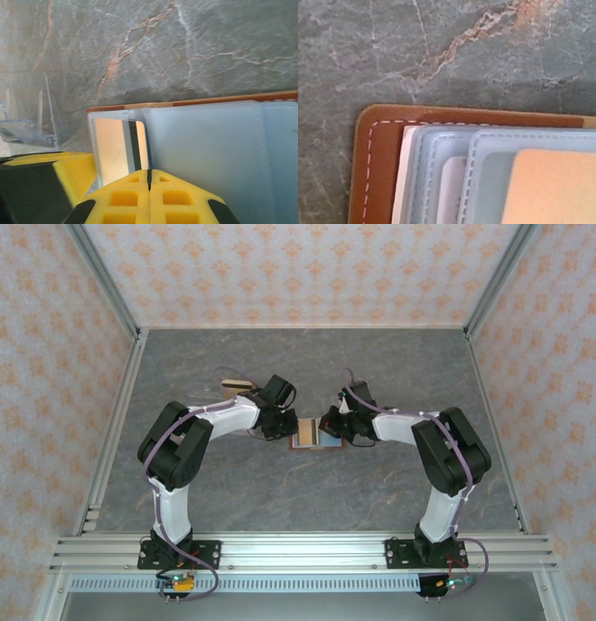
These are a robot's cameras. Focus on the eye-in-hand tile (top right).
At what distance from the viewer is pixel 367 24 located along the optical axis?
0.080m

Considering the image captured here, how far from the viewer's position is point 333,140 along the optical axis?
0.079 m

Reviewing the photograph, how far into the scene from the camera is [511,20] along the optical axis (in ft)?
0.322

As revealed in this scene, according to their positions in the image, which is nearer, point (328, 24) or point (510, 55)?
point (328, 24)

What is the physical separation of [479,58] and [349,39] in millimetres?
31

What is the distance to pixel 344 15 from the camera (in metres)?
0.077

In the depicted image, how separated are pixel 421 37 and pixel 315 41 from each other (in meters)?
0.023

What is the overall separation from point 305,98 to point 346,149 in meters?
0.014

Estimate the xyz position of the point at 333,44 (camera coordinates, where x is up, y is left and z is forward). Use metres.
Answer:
(0.013, 0.022, 0.076)

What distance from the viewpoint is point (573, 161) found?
0.099 meters

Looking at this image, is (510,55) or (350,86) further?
(510,55)

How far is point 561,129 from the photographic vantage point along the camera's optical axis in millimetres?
100

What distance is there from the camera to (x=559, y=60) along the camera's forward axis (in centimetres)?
10.9

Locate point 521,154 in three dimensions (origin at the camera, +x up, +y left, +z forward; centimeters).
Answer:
(-1.0, -1.6, 9.2)

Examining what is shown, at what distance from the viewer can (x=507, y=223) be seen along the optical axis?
9.3cm

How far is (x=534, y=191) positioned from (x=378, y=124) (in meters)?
0.040

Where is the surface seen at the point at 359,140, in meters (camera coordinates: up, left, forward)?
(-0.006, 0.018, 0.081)

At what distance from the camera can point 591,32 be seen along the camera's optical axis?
0.112m

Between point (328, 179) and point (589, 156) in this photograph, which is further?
point (589, 156)

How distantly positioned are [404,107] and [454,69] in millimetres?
15
